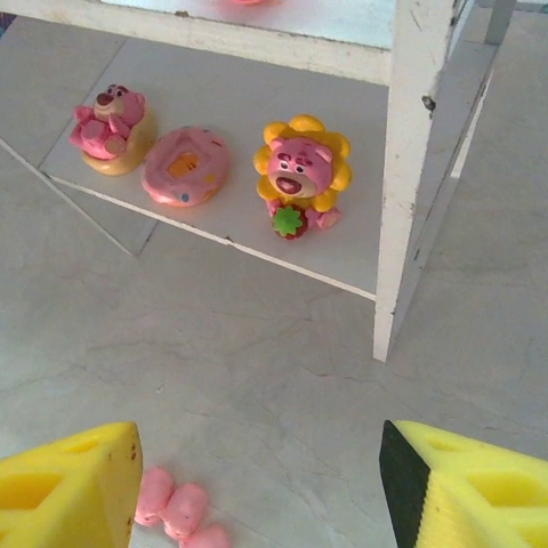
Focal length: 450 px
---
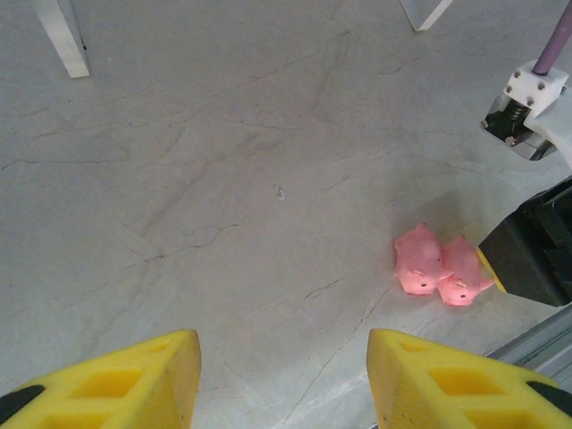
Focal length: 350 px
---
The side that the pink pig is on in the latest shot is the right.
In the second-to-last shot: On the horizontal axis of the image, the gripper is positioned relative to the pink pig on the right.
